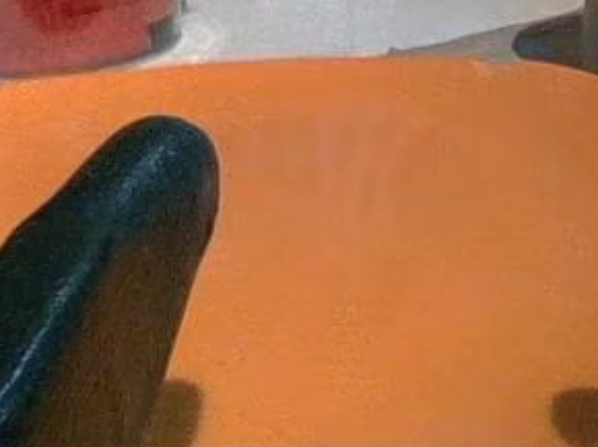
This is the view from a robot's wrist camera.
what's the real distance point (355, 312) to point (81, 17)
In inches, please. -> 8.8 inches
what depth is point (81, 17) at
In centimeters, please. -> 34.7 centimeters
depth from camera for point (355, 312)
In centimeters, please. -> 17.6 centimeters
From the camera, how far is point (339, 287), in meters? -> 0.185 meters
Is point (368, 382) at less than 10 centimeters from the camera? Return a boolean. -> false
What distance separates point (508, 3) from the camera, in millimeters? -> 410 millimeters
